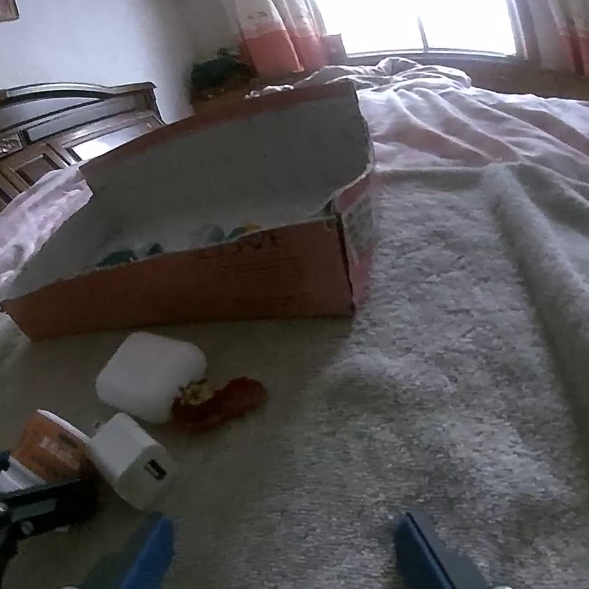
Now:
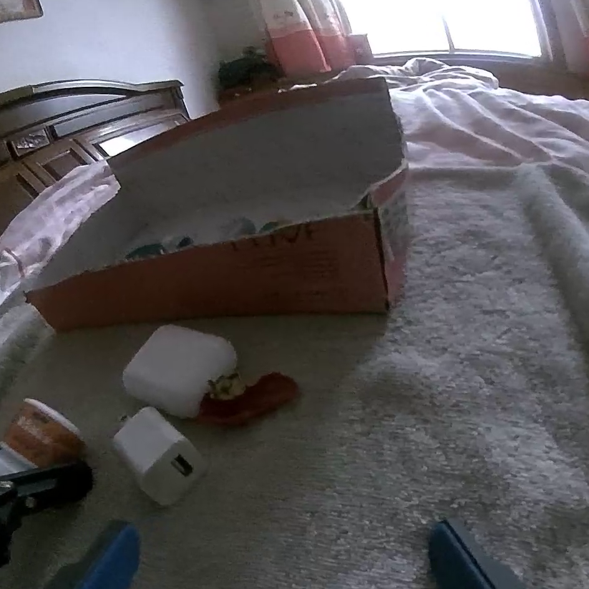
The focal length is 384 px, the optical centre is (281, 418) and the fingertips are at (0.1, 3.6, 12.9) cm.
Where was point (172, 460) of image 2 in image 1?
[145, 465]
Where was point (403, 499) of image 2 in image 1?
[369, 496]
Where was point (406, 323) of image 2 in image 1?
[371, 325]
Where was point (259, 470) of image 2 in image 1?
[230, 472]
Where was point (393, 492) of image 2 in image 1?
[359, 489]
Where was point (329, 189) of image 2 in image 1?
[295, 194]
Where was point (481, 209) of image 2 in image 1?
[448, 209]
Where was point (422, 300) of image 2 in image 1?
[387, 301]
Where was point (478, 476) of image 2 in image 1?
[442, 471]
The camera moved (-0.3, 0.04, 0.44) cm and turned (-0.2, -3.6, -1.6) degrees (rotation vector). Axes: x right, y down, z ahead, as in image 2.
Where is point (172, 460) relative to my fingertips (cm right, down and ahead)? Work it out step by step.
Match in image 1: (145, 465)
Lens distortion: small
With the camera's turn undone = (145, 465) rotated by (0.2, 3.6, 1.6) degrees = (170, 459)
Disparity in x = 170 - 172 = -2 px, too small to triangulate
Depth ≈ 14.0 cm
Right of the camera = (x - centre x) × depth / focal length = (172 - 281) × 14.0 / 384 = -4.0 cm
Down from the camera = (y - centre y) × depth / focal length = (460 - 418) × 14.0 / 384 = 1.5 cm
From the fingertips = (right, down, depth) - fingertips = (-4.0, 1.5, 14.0) - (0.1, 3.6, 12.9) = (-4.1, -2.1, 1.1) cm
Between the fingers? no
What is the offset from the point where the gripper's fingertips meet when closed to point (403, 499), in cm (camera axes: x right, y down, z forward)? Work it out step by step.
Match in image 1: (369, 496)
Lens distortion: too large to triangulate
Depth ≈ 12.1 cm
Right of the camera ≈ 4.1 cm
Down from the camera ≈ 2.7 cm
From the fingertips = (right, down, depth) - fingertips = (4.1, 2.7, 12.1) - (0.1, 3.6, 12.9) = (4.0, -0.9, -0.8) cm
Between the fingers? maybe
